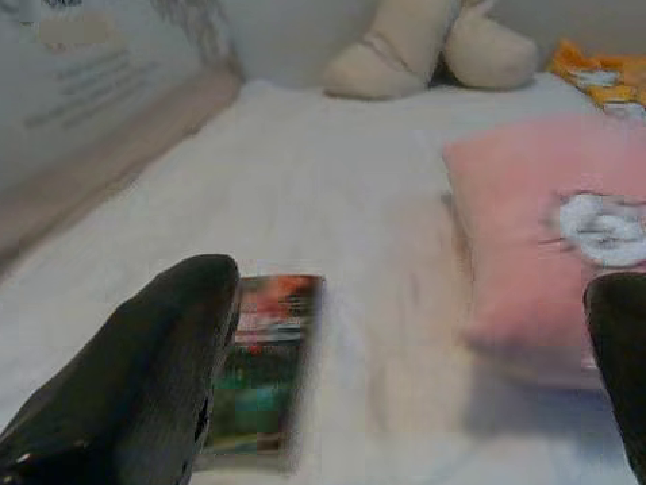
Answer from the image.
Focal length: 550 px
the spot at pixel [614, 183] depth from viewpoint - 39.5 centimeters
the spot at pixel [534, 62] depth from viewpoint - 115.0 centimeters
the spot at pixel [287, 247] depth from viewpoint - 61.4 centimeters
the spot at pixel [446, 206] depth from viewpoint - 66.9 centimeters
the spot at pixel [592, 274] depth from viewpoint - 32.5 centimeters
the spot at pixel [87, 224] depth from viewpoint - 73.1 centimeters
